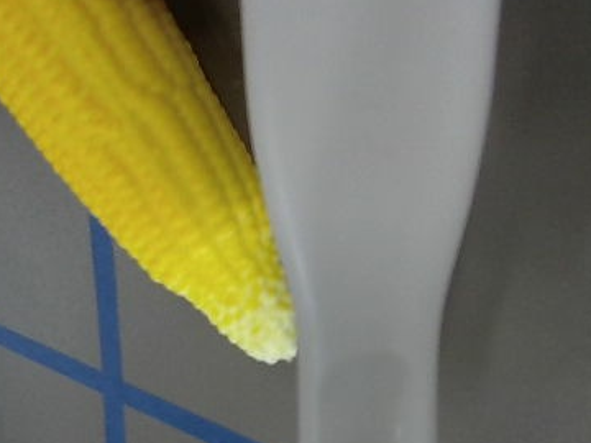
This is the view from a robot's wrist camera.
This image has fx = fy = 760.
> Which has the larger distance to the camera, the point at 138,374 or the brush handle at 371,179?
the point at 138,374
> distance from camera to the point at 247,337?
179 mm
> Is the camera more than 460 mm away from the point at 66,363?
no
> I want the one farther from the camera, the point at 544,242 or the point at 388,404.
the point at 544,242
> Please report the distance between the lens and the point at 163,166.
175 mm
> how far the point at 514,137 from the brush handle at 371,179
72 mm
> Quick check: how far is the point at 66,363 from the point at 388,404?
202 mm
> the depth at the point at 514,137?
171 mm
